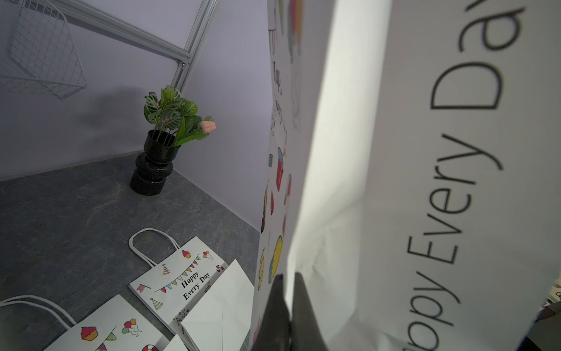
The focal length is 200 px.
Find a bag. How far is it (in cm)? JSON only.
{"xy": [170, 288], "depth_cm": 45.7}
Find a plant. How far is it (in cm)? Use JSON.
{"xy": [170, 112], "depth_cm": 57.6}
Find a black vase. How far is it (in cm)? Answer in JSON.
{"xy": [155, 166], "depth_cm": 59.9}
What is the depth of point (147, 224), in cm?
55.3
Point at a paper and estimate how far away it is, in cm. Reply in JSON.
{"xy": [215, 324], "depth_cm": 43.8}
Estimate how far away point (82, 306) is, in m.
0.356
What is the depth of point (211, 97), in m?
0.757
